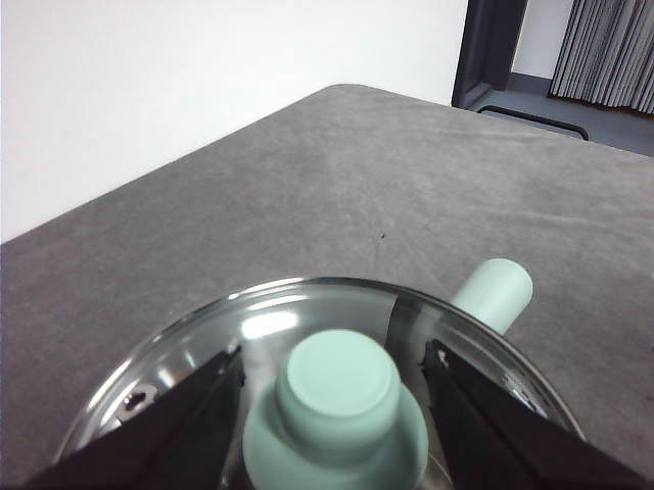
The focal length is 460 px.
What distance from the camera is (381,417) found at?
0.105 metres

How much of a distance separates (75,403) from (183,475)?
272 mm

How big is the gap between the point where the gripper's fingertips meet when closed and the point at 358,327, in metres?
0.065

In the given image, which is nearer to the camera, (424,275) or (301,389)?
(301,389)

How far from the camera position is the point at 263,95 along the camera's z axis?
671 millimetres

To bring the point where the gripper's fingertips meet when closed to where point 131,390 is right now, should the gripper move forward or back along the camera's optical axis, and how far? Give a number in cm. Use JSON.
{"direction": "forward", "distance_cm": 3.3}

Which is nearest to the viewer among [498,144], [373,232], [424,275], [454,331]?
[454,331]

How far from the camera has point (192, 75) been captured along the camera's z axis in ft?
1.819

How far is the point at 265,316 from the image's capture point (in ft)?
0.609

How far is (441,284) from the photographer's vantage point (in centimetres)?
41.4

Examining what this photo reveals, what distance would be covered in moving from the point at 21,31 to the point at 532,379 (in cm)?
46.3

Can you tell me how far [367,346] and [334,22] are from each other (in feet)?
2.449

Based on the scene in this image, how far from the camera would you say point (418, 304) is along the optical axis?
0.184 meters

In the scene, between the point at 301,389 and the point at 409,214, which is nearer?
the point at 301,389

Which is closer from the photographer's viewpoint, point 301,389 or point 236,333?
point 301,389

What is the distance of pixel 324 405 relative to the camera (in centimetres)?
10.3

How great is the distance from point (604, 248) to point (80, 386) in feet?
1.554

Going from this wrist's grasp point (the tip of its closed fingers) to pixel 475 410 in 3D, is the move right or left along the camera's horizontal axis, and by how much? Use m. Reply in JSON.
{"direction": "right", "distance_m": 0.025}

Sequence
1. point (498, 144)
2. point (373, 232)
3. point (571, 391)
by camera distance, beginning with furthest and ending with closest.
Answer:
point (498, 144) → point (373, 232) → point (571, 391)

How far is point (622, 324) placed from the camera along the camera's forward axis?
0.384 meters

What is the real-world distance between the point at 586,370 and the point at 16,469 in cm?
38.2

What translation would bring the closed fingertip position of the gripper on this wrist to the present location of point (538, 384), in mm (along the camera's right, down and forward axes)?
(67, 17, 32)

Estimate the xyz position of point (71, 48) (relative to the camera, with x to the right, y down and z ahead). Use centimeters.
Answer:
(-24.3, -18.2, 42.9)

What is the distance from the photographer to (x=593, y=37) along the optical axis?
2.639 metres

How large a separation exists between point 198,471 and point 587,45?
3.208m

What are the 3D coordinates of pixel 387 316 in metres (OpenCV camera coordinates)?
(0.021, 0.029, 0.186)

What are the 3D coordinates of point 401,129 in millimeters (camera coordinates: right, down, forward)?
(96, -169, 672)
